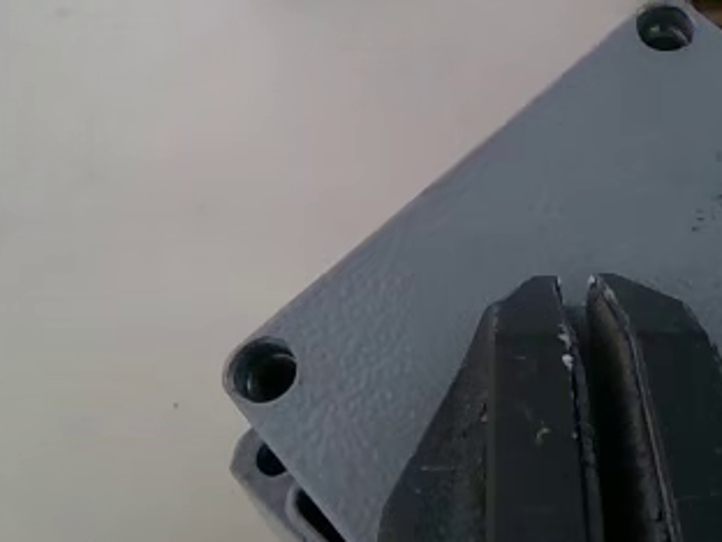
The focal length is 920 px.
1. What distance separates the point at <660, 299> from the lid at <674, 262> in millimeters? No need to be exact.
About 16mm.
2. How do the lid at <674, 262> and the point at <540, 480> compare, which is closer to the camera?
The point at <540, 480>.
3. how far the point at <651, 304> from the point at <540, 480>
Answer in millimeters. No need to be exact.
About 32mm.
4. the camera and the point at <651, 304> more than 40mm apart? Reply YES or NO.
YES.
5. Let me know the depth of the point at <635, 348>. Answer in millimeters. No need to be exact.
About 78mm.
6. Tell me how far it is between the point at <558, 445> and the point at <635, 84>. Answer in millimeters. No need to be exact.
About 66mm.
